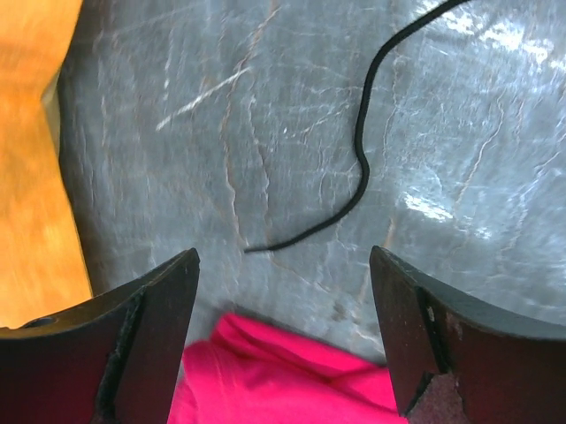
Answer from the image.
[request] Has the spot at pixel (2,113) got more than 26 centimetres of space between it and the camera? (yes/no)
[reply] No
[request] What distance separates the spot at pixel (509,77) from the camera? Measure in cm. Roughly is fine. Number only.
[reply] 17
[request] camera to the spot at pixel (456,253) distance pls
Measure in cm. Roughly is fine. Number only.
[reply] 20
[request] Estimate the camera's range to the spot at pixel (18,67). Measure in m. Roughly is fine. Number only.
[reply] 0.15
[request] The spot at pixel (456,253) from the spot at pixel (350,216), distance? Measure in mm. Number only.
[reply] 65
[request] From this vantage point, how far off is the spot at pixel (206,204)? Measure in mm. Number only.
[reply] 215
